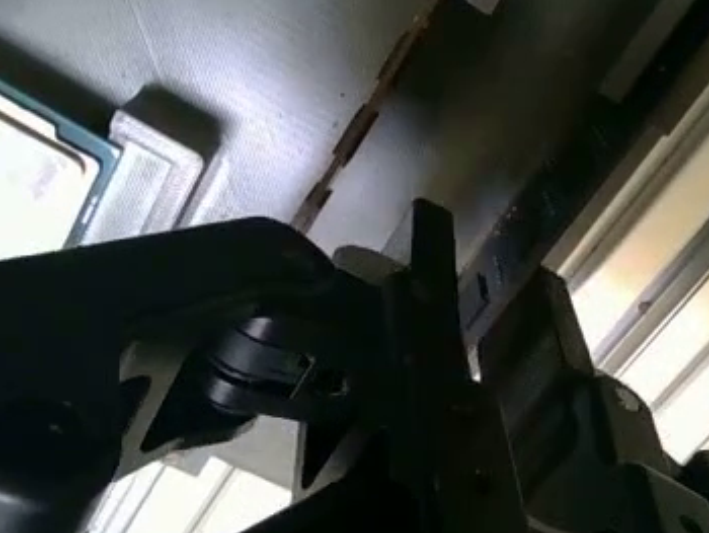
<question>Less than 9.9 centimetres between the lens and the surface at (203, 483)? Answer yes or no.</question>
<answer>No</answer>
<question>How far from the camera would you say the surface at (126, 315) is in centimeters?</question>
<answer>8.9 centimetres</answer>
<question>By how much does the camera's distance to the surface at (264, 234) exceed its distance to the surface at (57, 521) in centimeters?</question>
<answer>4.4 centimetres</answer>
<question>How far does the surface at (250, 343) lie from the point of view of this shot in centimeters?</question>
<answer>10.3 centimetres</answer>
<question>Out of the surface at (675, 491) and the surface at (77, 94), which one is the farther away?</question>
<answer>The surface at (77, 94)</answer>
